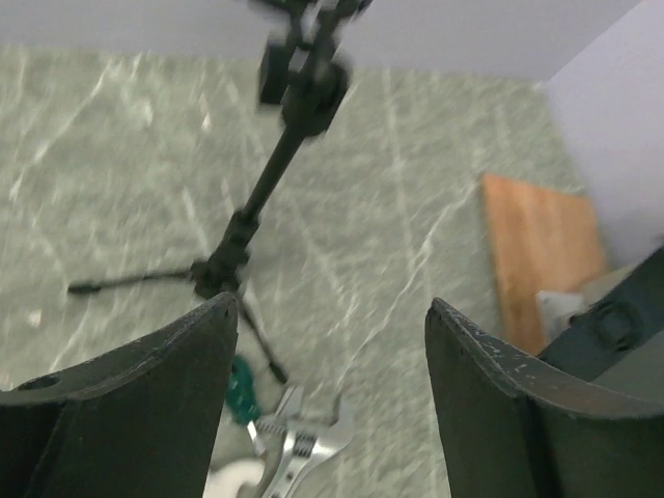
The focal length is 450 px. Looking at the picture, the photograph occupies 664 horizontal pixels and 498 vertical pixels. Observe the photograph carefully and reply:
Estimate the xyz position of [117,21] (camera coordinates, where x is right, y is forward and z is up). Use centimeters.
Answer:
(-21.4, 45.3, 22.7)

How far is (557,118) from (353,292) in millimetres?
557

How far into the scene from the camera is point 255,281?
0.45m

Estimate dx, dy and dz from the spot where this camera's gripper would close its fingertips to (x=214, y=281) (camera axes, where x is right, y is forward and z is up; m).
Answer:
(-0.097, 0.225, -0.009)

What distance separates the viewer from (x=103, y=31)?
0.46 m

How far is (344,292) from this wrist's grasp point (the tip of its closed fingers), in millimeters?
341

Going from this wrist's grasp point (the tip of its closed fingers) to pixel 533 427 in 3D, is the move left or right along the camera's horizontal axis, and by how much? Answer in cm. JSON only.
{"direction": "right", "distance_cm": 2.9}

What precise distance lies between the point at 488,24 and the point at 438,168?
21.7 cm

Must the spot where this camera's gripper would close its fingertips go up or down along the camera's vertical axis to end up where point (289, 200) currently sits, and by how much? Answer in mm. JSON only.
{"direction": "up", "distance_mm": 72}

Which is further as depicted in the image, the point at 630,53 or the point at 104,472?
the point at 630,53

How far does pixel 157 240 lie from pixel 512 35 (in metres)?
0.58

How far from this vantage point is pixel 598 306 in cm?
32.9

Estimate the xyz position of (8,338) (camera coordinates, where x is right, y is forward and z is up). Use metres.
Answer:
(-0.251, 0.355, -0.070)

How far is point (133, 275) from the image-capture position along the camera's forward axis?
408 mm

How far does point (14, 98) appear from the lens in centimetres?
42.2

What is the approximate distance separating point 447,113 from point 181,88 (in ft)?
1.25

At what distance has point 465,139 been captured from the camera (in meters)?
0.66

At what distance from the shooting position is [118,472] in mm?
75

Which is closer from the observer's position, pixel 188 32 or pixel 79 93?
pixel 79 93

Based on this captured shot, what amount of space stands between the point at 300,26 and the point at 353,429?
0.35 m

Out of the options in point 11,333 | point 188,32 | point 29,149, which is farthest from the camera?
point 188,32

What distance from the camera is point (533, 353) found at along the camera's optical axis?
54.9 cm

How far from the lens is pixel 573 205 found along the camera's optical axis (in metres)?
0.69

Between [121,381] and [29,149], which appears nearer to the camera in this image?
[121,381]

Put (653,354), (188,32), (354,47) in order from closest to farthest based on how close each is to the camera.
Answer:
1. (653,354)
2. (188,32)
3. (354,47)

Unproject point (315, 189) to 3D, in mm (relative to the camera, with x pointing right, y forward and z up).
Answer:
(-18, 521, 69)

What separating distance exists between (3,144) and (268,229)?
246mm
